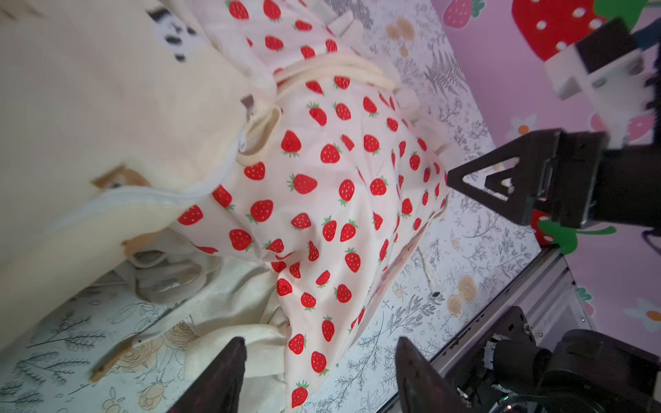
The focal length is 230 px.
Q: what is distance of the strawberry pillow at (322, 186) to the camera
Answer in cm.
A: Around 18.7 cm
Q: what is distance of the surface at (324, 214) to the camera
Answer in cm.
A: Around 19.1 cm
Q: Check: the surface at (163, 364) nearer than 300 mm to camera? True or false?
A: True
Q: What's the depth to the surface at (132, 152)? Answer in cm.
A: Around 10.3 cm
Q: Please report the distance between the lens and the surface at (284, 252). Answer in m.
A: Around 0.195 m
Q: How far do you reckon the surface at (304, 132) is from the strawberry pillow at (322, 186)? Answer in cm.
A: Around 4.3 cm
